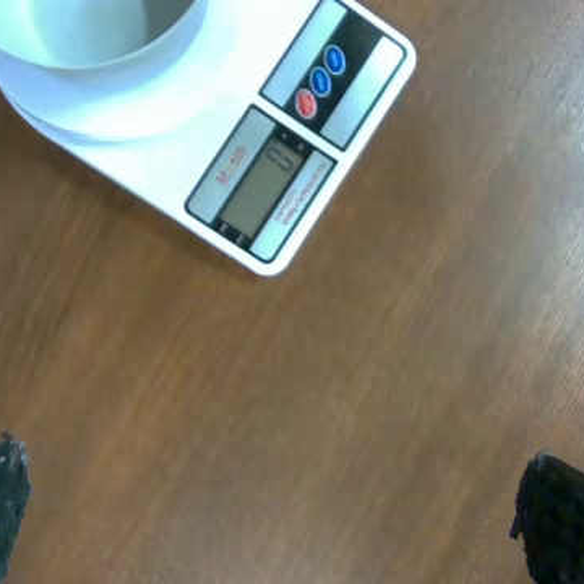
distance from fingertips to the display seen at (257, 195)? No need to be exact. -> From the end effector fingertips to the display seen at (257, 195) it is 0.21 meters.
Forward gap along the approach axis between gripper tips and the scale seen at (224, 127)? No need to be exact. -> Ignoring sideways offset, the scale seen at (224, 127) is ahead of the fingertips along the approach axis by 0.22 meters.
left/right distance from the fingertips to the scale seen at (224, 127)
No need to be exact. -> Measured left/right from the fingertips, the scale seen at (224, 127) sits 0.03 meters left.
